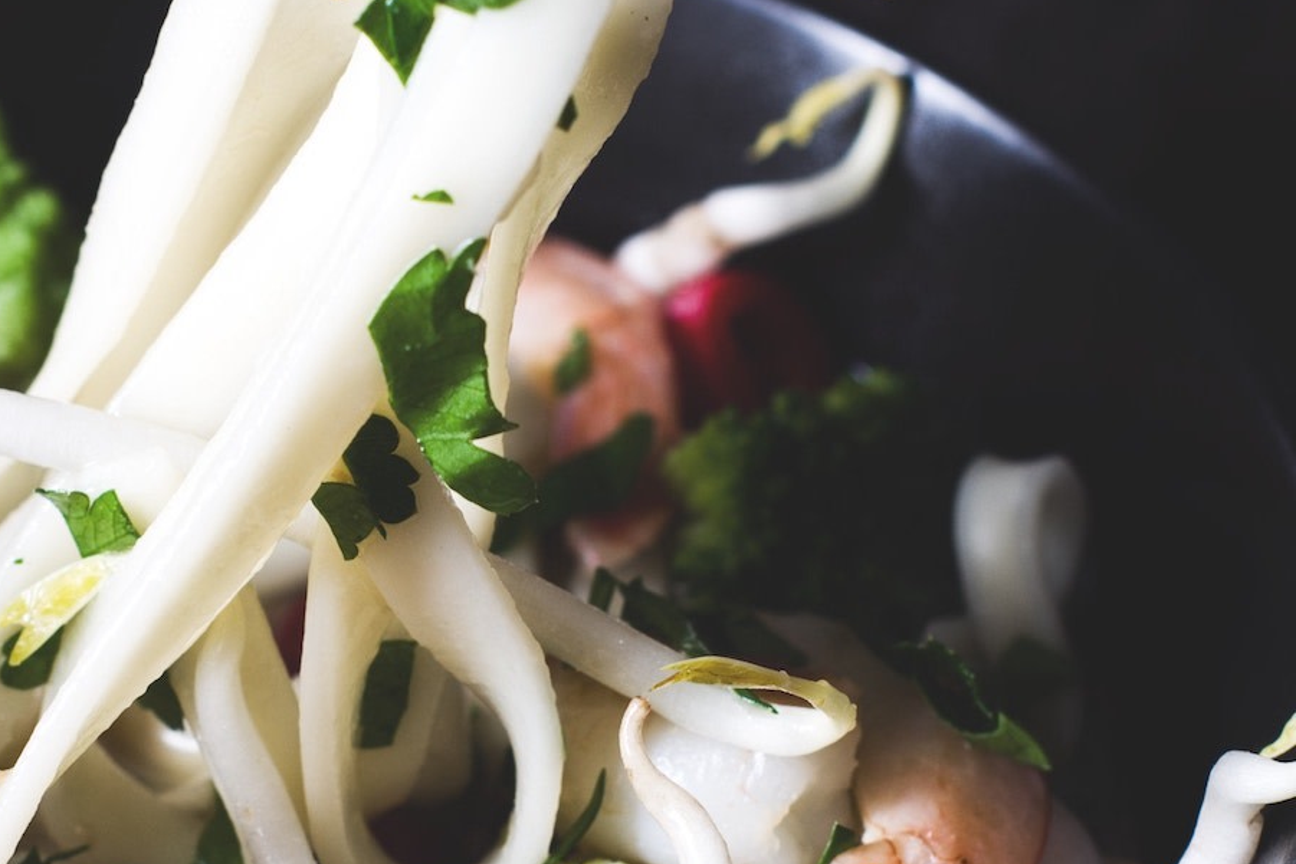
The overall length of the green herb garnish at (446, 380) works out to 21 millimeters.
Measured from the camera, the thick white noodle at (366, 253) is 283 millimeters away.
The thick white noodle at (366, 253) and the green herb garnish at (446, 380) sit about 14 millimeters from each other.
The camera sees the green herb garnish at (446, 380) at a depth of 290 millimeters.
